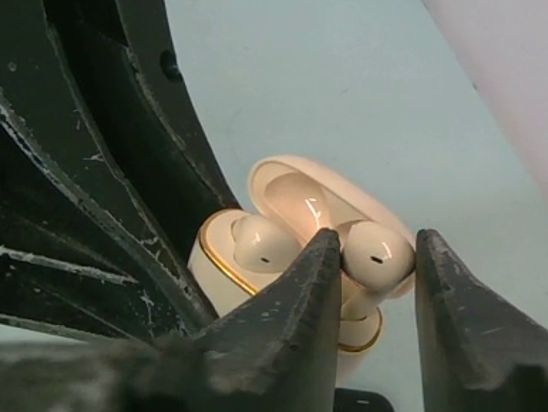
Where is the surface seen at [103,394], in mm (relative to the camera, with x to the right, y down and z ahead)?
(-10, 11, 39)

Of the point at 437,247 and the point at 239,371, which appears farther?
the point at 437,247

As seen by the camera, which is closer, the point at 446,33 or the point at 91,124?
the point at 91,124

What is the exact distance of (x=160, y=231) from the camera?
0.523 ft

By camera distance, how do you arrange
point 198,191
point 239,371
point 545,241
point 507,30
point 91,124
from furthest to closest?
1. point 507,30
2. point 545,241
3. point 198,191
4. point 91,124
5. point 239,371

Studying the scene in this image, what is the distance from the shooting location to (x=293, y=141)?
2.074 ft

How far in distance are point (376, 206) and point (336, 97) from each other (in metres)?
0.554

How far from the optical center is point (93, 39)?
0.168 m

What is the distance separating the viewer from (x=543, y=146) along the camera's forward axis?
74.6 cm

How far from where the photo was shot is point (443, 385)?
89 millimetres

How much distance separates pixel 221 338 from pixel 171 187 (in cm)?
9.6

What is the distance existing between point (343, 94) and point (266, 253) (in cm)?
56.9

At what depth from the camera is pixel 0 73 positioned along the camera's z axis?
0.135 meters

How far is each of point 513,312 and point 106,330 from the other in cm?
11.7

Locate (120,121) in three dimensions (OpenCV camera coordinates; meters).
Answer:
(-0.041, -0.023, 0.176)

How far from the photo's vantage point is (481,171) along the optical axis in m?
0.724

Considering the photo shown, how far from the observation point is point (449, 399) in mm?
84

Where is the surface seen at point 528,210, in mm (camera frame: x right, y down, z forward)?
(315, 6, 720)

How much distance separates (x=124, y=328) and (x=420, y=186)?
0.540 metres

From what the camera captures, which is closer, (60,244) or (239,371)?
(239,371)

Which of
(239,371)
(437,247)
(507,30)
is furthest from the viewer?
(507,30)

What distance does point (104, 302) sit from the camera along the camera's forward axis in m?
0.170

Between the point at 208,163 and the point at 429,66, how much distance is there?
0.688 metres
